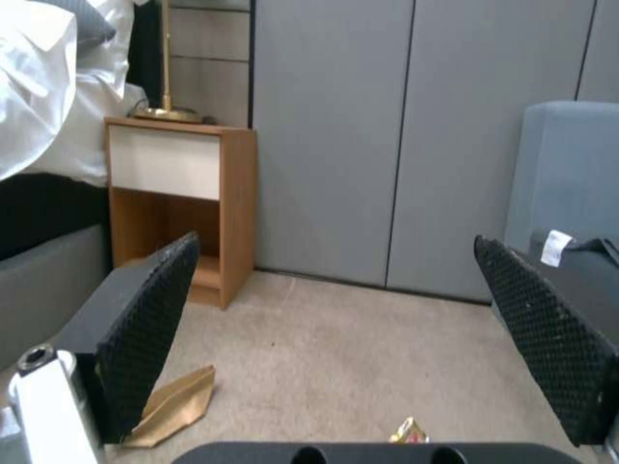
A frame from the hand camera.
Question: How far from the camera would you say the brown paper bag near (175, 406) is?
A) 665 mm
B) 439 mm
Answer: A

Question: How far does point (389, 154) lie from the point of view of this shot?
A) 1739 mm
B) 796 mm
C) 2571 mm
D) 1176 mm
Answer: D

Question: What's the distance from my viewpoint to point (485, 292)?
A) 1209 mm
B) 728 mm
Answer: A

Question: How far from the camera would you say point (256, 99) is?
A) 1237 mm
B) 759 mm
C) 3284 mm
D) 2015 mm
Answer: A

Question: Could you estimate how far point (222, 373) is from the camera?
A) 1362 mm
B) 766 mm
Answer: B

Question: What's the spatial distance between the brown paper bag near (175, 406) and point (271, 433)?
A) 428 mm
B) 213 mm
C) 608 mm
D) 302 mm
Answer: B

